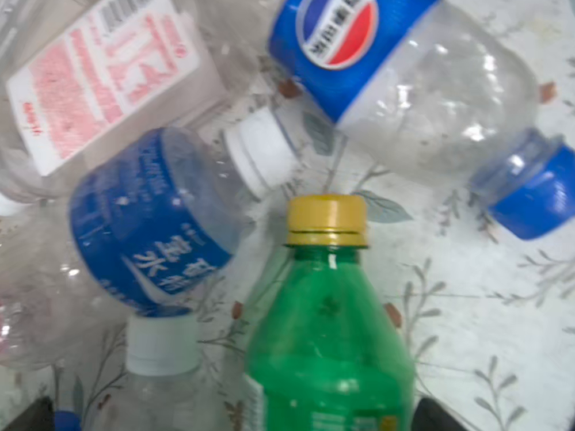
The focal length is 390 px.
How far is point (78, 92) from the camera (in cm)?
17.4
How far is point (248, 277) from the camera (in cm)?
19.1
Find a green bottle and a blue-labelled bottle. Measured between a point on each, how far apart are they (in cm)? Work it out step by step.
Green bottle: at (329, 381), depth ≈ 12.0 cm
Blue-labelled bottle: at (395, 58), depth ≈ 12.5 cm
Offset across the image ≈ 9.7 cm
Depth offset = 12.5 − 12.0 = 0.5 cm
Distance = √(offset across the image² + depth offset²) = √(9.7² + 0.5²) = 9.7 cm
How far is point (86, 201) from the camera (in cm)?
15.1
